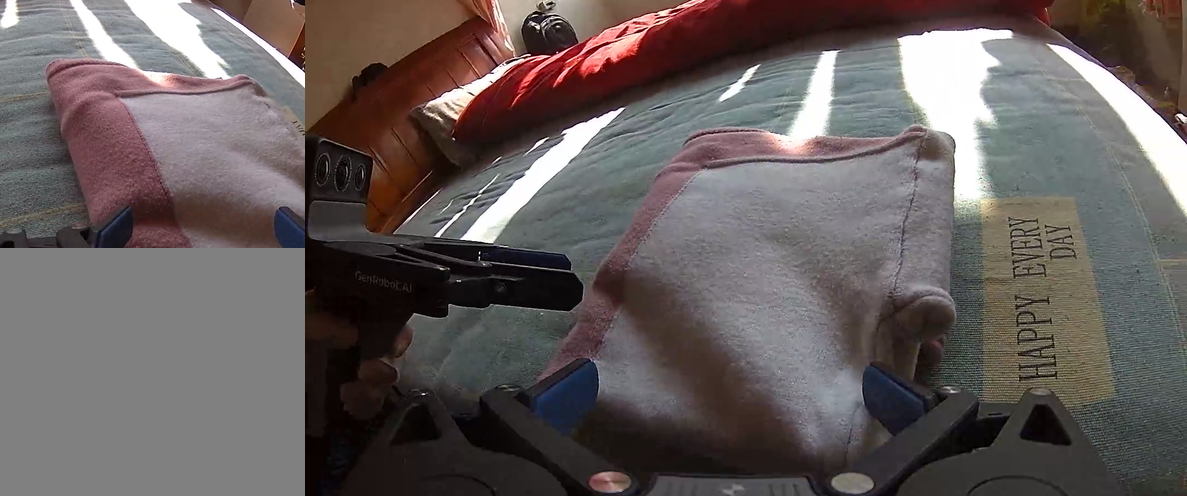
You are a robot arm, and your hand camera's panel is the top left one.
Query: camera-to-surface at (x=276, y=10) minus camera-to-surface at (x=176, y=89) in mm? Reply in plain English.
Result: The surface at (x=276, y=10) sits 1314 mm further back.
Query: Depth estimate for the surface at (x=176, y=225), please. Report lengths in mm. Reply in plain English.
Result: 197 mm, roughly.
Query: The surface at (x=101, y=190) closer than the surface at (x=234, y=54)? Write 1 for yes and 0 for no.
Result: 1
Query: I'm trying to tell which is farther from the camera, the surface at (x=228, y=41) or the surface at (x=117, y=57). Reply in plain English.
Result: The surface at (x=228, y=41), by depth.
